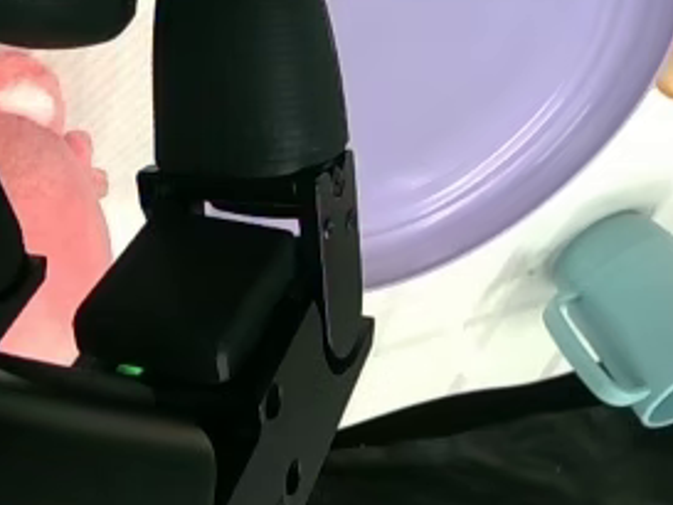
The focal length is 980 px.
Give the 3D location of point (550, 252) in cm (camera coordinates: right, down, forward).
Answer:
(11.7, -0.1, 54.9)

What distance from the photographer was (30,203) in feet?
0.632

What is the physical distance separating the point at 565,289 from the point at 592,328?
0.028 m

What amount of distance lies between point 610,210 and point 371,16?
0.854 ft

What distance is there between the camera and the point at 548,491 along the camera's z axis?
3.369ft

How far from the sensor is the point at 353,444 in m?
0.944

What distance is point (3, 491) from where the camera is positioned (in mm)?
70

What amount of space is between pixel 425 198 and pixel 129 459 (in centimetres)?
35.7

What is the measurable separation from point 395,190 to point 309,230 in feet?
1.004

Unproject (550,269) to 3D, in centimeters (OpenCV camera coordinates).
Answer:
(12.0, 0.9, 56.6)

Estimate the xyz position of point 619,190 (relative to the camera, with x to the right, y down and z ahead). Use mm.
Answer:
(149, -33, 532)

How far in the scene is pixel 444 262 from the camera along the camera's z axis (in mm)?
443

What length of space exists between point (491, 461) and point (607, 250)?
51.7cm

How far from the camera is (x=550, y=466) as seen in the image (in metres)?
1.042

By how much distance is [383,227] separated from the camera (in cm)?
42.6

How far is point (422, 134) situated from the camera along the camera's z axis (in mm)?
401

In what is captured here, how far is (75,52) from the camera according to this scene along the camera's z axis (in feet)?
0.942
